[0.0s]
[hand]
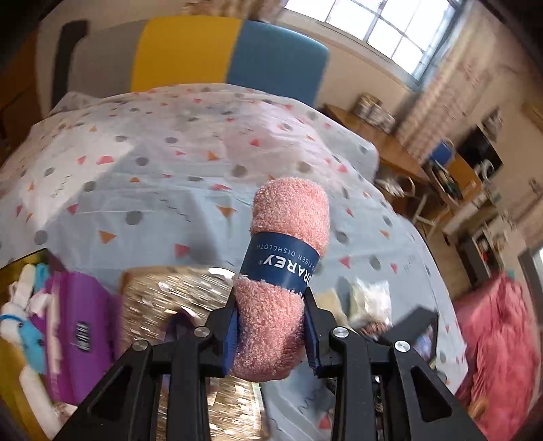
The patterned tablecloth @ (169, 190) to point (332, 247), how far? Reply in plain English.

Around 31.7 centimeters.

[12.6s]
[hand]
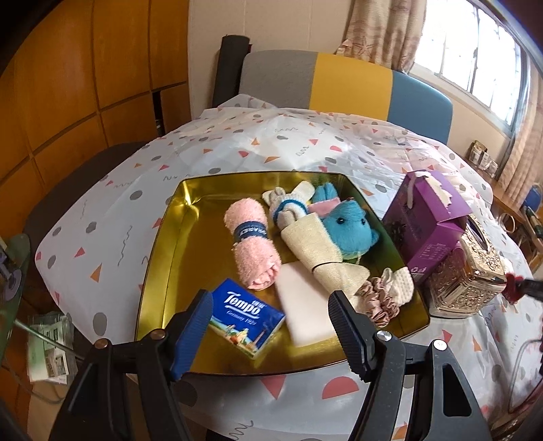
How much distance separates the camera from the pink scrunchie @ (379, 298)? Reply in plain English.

The camera is 18.6 centimeters from the pink scrunchie @ (379, 298).

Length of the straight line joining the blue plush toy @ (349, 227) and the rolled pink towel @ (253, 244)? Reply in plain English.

I'd say 11.3 centimeters.

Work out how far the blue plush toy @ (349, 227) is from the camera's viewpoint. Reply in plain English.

Estimated at 23.2 centimeters.

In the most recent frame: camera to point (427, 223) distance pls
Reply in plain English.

Close to 18.0 centimeters.

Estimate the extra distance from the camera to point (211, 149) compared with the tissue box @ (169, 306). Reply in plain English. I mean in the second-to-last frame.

It's 30.2 centimeters deeper.

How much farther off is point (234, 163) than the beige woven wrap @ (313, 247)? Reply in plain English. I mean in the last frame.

The gap is 22.0 centimeters.

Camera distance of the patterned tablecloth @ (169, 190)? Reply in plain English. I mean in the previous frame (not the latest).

About 33.8 centimeters.

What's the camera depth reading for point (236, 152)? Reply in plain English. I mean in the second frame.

Close to 47.4 centimeters.

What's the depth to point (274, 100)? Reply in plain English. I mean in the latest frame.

Depth: 86.5 centimeters.

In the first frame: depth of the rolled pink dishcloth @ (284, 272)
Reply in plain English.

Around 10.1 centimeters.

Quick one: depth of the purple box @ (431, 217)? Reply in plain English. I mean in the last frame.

About 17.3 centimeters.

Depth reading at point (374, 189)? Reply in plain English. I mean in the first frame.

About 58.9 centimeters from the camera.

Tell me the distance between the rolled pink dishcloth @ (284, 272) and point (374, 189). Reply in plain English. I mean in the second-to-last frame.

Somewhere around 60.8 centimeters.

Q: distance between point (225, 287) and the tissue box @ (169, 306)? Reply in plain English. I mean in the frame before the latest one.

Around 5.2 centimeters, point to point.

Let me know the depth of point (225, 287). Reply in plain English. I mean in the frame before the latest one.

17.9 centimeters or so.

